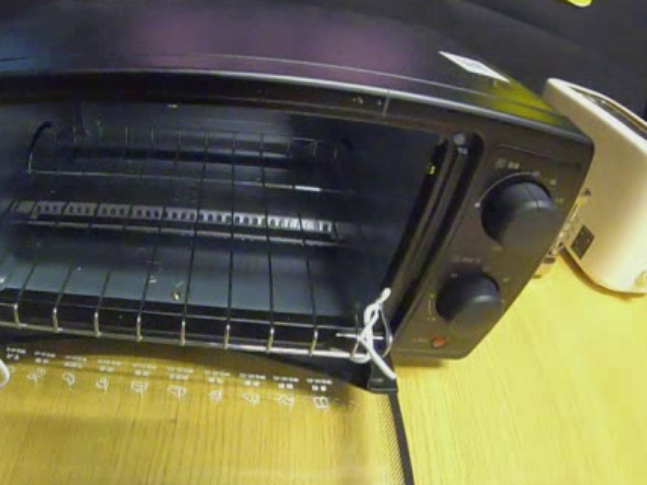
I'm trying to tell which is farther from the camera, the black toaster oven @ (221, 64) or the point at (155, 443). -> the point at (155, 443)
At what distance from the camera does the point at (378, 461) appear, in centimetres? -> ~26.0 cm
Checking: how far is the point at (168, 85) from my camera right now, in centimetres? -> ~17.3 cm
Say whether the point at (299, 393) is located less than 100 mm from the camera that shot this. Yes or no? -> no
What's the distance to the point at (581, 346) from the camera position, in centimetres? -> ~38.6 cm
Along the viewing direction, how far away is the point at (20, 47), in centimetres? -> ~18.8 cm
